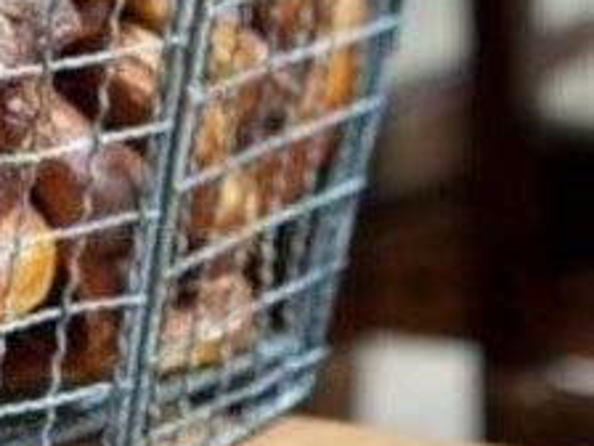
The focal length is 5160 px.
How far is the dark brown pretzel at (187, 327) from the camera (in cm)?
121.4
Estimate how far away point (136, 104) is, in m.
1.201
